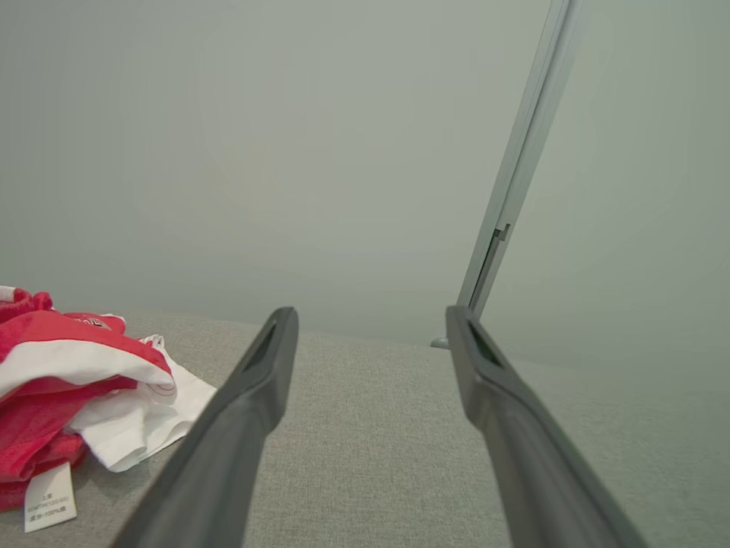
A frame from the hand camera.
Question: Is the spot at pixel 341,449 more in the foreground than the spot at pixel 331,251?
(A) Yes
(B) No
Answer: (A) Yes

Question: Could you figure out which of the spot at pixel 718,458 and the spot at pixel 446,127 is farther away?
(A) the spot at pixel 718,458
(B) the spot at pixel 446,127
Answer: (B) the spot at pixel 446,127

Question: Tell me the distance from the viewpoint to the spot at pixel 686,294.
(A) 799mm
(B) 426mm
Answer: (A) 799mm

